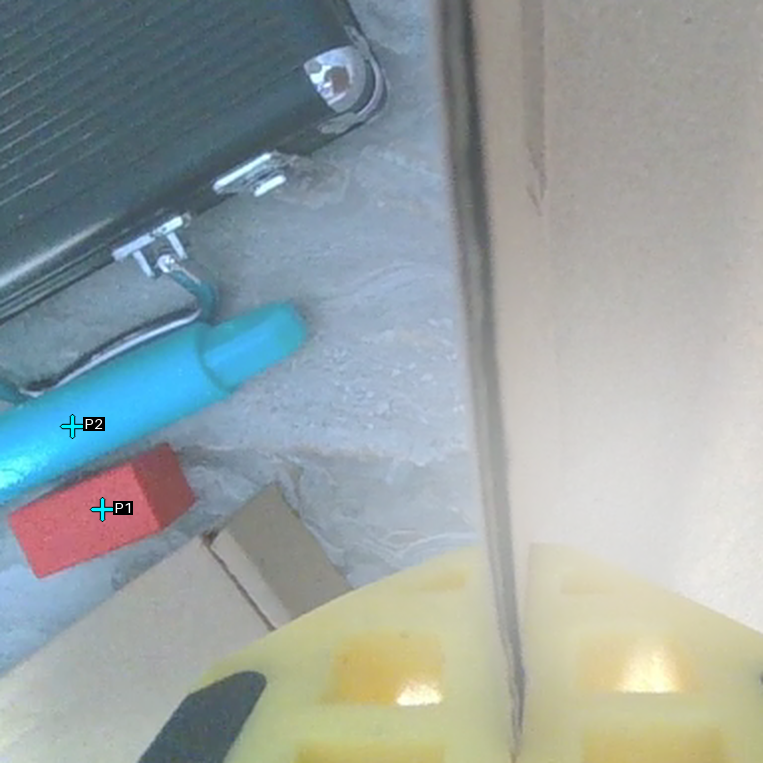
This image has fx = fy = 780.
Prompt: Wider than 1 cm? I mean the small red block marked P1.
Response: yes

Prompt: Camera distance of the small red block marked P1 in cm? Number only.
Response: 30.2

